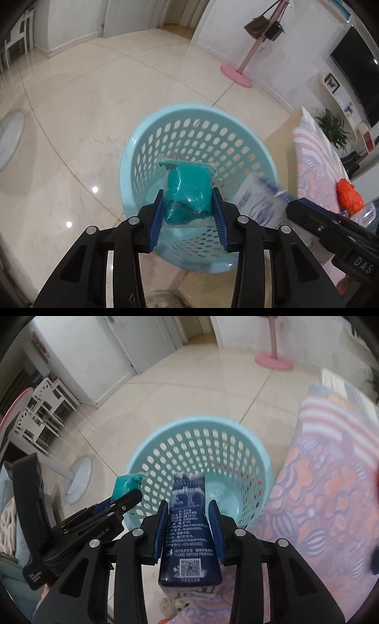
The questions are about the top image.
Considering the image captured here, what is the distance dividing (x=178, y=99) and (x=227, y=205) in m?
0.762

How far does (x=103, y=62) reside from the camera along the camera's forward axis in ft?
2.447

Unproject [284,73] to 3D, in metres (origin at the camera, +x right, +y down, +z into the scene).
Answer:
(1.003, -0.884, 1.119)

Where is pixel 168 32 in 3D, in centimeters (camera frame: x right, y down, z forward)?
(-29.2, -172.3, 147.3)

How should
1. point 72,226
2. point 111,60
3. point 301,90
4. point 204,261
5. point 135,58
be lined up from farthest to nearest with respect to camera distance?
point 301,90
point 135,58
point 111,60
point 72,226
point 204,261

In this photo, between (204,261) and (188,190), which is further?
(204,261)

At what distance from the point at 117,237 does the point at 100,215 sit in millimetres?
437

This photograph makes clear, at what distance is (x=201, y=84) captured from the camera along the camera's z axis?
3.038 feet

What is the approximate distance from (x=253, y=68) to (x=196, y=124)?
1.505 meters

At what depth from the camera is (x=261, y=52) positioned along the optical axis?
3.582 ft

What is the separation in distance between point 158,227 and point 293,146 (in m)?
0.337

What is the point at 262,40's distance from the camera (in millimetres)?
871

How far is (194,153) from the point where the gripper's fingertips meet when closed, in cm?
23.0

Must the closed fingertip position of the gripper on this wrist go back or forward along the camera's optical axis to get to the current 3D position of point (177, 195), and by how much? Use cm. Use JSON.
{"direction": "back", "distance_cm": 3.0}

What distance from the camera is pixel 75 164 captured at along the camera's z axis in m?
0.422

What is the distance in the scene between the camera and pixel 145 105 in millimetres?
665

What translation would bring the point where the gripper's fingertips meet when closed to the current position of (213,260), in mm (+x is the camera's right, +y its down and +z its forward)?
(31, 94, 15)

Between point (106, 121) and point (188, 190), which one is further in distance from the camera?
point (106, 121)

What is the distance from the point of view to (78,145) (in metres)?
0.458

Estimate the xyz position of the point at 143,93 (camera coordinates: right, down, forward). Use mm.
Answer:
(-245, -341, 704)

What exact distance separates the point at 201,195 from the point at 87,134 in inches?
23.34

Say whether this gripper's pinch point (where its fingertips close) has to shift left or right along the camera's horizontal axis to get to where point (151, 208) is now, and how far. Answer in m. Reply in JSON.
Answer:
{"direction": "left", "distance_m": 0.026}

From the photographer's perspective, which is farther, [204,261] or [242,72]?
[242,72]

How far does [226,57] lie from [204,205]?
172.4 cm

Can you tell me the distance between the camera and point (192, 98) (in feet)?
2.653

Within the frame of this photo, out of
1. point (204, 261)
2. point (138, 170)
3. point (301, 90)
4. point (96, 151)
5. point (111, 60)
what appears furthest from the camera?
point (301, 90)

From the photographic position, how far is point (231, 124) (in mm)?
279
